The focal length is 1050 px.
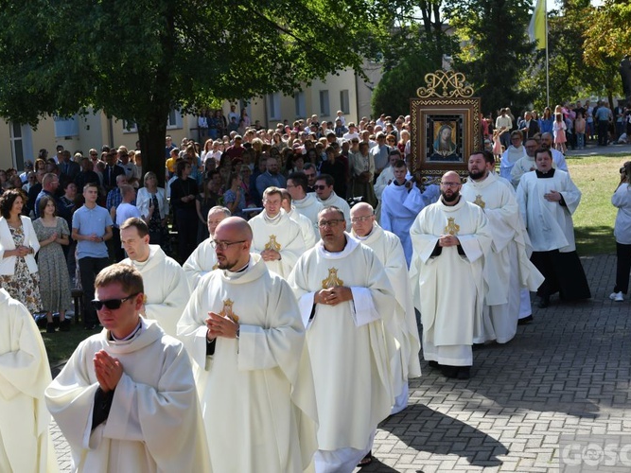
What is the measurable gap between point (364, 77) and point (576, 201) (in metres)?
8.99

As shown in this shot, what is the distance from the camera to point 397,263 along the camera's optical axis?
9.32 metres

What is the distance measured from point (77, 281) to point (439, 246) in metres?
5.95

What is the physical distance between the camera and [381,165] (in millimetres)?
23474

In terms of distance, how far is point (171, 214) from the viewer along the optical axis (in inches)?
841

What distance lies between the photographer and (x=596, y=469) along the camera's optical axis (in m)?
7.63

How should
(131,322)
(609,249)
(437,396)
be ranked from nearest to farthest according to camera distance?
(131,322)
(437,396)
(609,249)

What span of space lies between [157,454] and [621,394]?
5.72 m

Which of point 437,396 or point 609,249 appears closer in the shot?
point 437,396

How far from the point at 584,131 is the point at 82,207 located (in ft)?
99.2

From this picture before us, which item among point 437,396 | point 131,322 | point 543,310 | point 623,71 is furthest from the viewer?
point 623,71

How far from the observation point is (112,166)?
19.6 metres

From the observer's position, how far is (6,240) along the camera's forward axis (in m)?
12.9

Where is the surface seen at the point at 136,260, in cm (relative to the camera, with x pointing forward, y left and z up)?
(835, 141, -19)

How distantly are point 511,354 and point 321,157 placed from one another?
1104 centimetres

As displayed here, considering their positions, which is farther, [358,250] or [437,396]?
[437,396]

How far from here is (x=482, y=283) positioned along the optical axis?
436 inches

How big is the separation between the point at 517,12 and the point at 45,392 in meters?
39.6

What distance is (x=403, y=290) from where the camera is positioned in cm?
929

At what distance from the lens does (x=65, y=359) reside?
12.2m

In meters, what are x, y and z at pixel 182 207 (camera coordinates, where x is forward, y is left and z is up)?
(17.80, 2.25, 0.49)

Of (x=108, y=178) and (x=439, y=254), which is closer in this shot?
(x=439, y=254)

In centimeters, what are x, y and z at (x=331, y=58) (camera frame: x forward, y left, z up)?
(2103, -32, 356)
